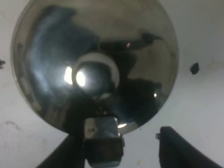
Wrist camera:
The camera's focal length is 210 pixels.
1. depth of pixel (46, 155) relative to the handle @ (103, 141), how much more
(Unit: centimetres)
About 10.5cm.
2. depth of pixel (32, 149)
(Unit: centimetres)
About 20.6cm.
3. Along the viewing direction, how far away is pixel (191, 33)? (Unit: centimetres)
About 17.6cm.
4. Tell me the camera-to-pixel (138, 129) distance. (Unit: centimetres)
About 19.8cm.
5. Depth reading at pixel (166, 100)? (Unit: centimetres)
About 19.0cm.
